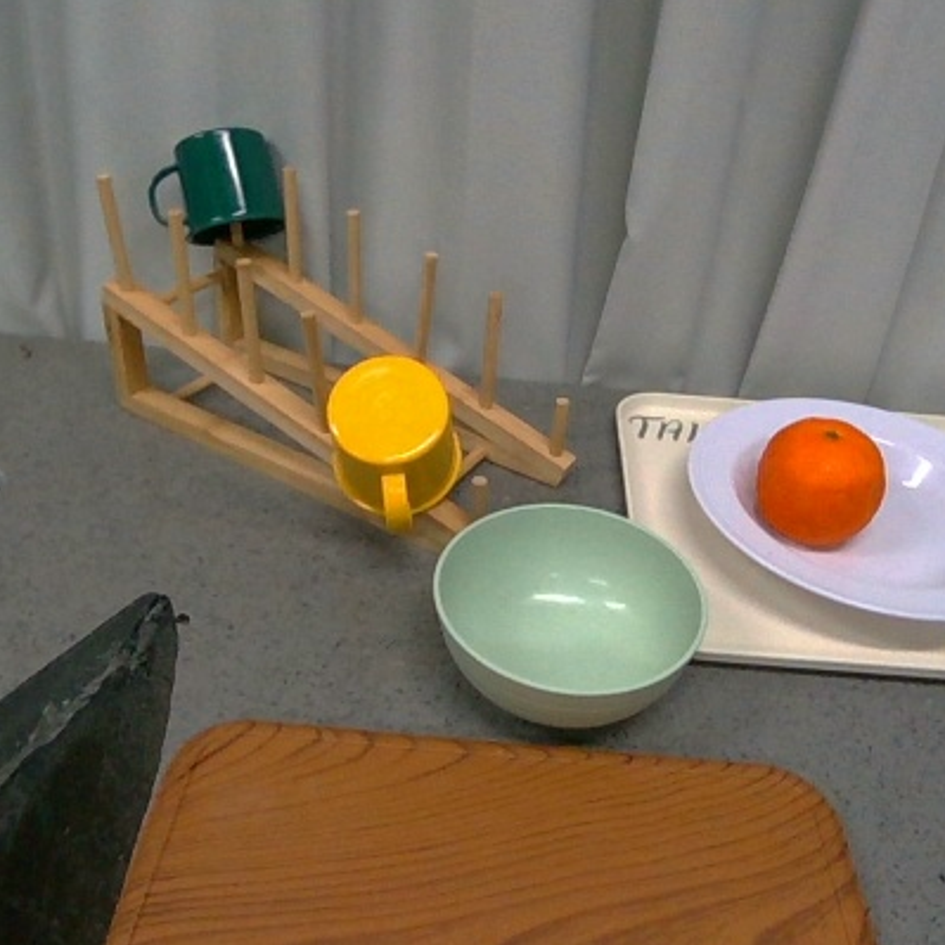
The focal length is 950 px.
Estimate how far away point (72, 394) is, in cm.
72.3
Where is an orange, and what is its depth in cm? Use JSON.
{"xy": [818, 465], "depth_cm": 55.9}
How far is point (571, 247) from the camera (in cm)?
70.4
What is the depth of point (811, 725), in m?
0.483
